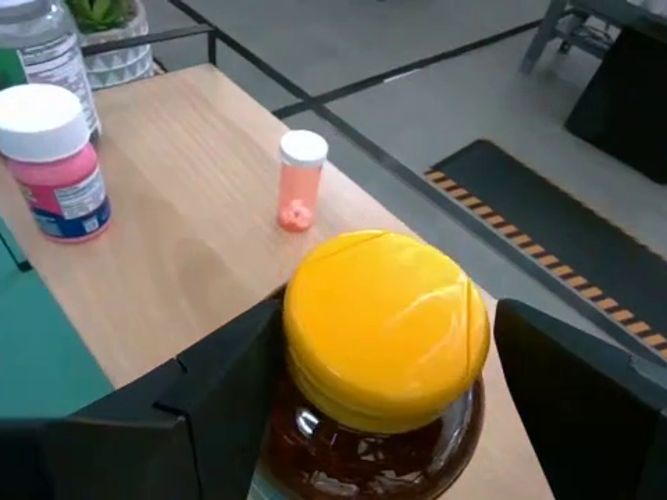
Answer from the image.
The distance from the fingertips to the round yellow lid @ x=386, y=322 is 0.02 m.
